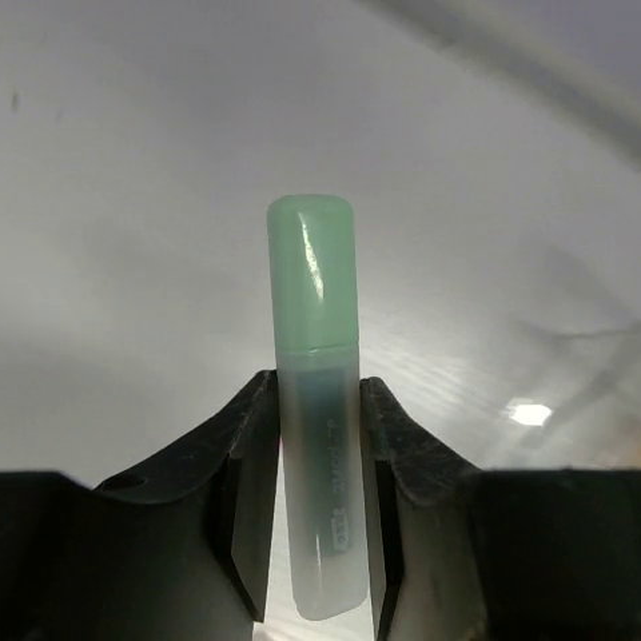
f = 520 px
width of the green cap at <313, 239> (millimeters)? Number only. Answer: 21
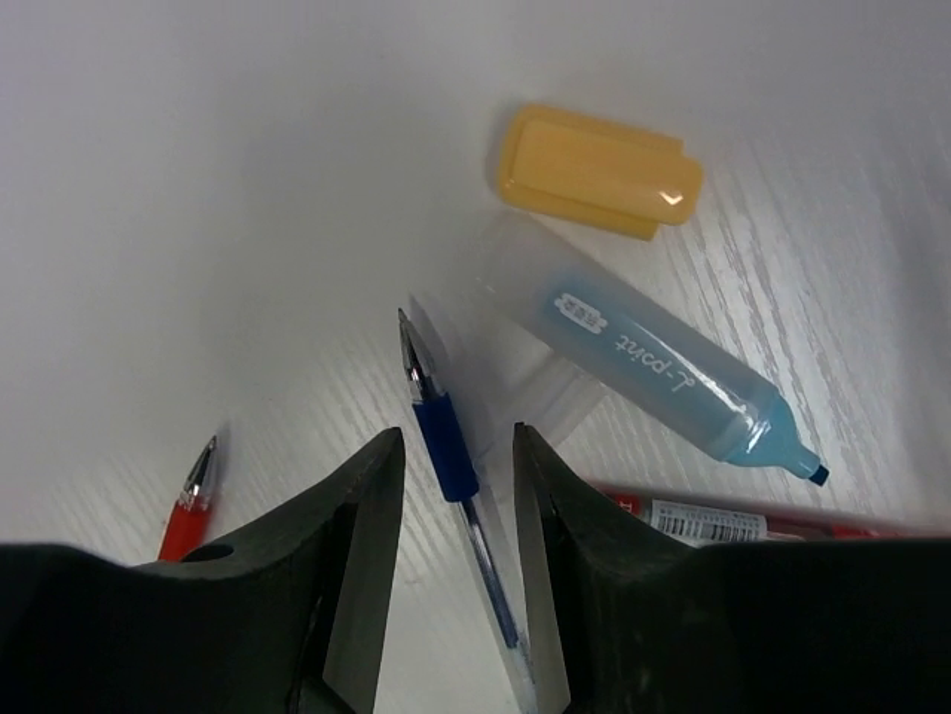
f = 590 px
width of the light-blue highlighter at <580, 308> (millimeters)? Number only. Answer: 23
